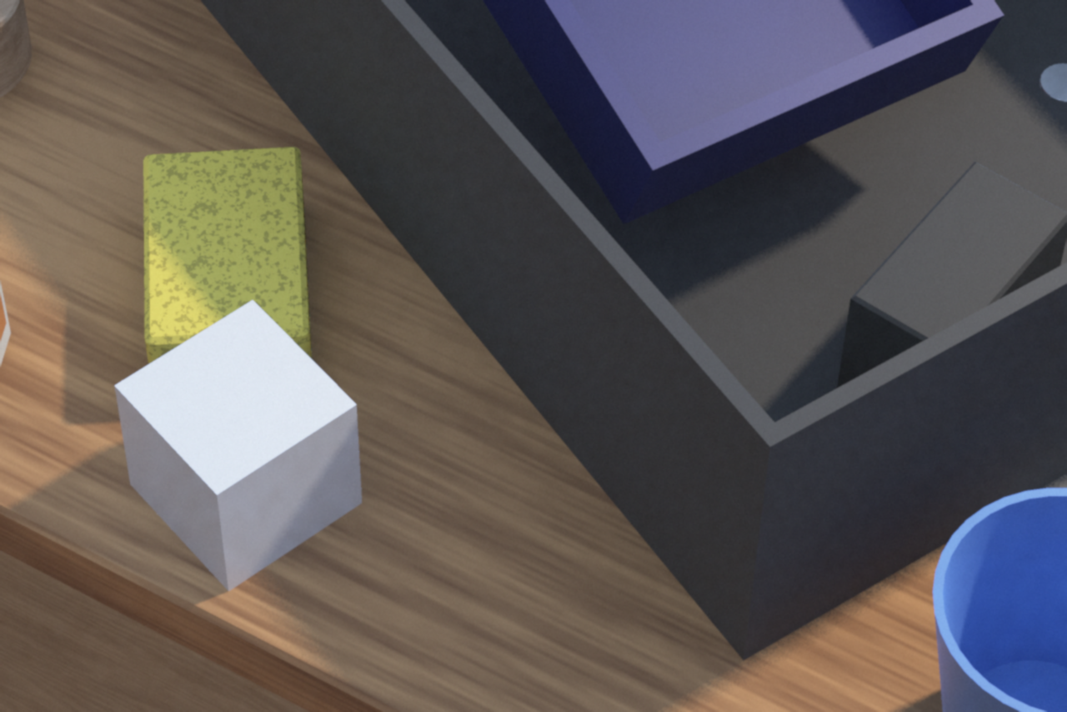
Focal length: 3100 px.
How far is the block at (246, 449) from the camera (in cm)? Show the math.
Actual size: about 7.9 cm
Edges: (178, 346), (306, 539)
Size in pixels = sqrt((306 - 178)^2 + (539 - 346)^2) = 232 px
Depth = focal length * actual size / size in pixels = 3100 * 7.9 / 232 = 105.6 cm
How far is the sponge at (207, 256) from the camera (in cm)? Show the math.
Actual size: about 5.6 cm
Edges: (144, 260), (306, 252)
Size in pixels = sqrt((306 - 144)^2 + (260 - 252)^2) = 162 px
Depth = focal length * actual size / size in pixels = 3100 * 5.6 / 162 = 107.2 cm
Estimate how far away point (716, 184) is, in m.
1.135
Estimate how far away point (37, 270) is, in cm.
111.1
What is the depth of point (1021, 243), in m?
1.040
